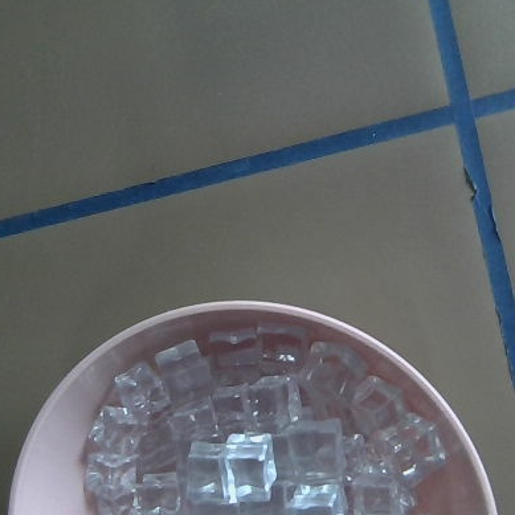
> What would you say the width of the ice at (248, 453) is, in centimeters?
2.4 centimeters.
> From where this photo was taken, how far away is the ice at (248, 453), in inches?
11.3 inches.
